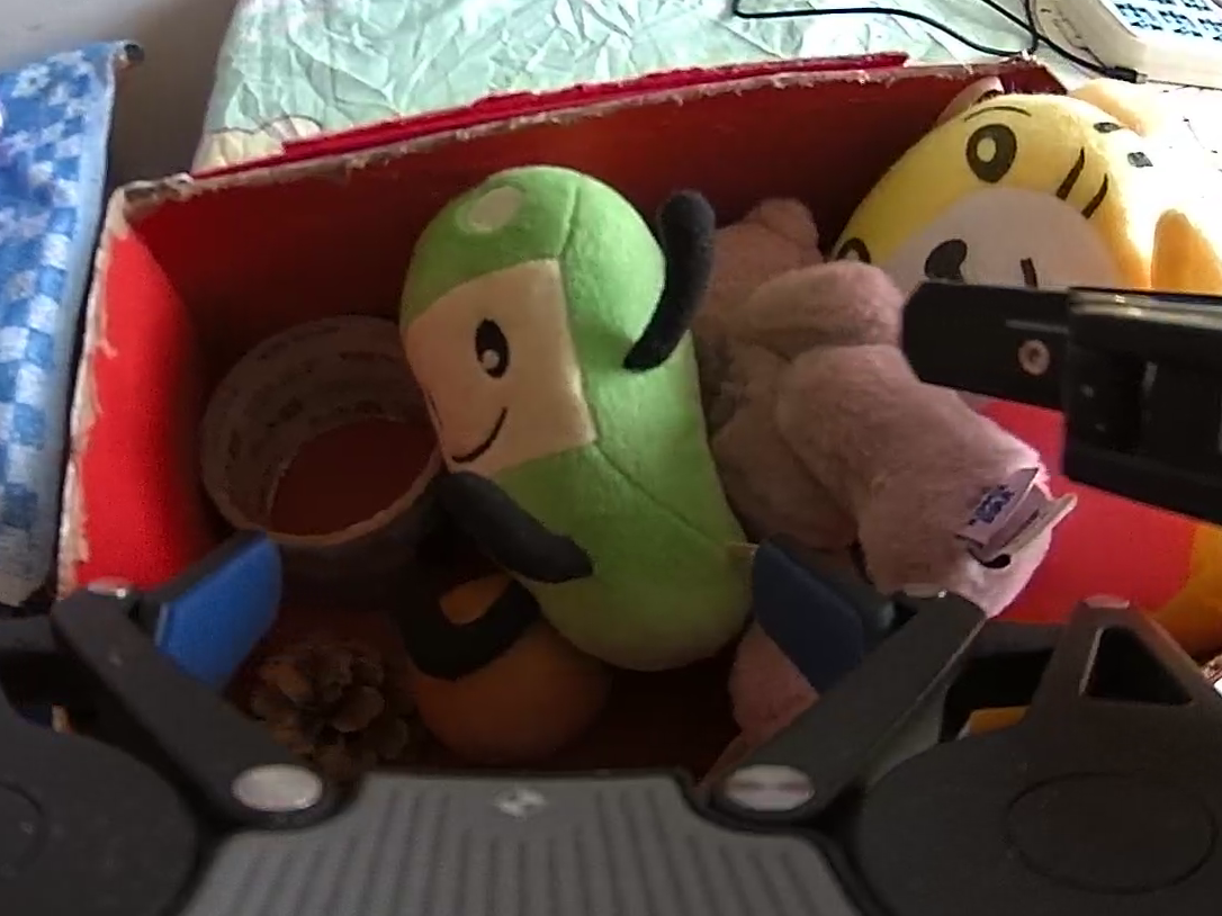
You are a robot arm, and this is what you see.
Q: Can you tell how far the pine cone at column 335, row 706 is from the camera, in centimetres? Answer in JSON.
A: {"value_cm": 21.8}
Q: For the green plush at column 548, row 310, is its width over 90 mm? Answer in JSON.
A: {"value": false}
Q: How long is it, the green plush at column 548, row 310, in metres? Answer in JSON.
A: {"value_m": 0.124}
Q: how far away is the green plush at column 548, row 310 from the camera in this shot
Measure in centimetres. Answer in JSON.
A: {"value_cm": 19.4}
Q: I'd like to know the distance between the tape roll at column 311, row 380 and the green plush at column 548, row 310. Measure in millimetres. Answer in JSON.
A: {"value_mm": 128}
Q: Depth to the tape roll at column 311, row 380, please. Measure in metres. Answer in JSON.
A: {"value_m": 0.290}
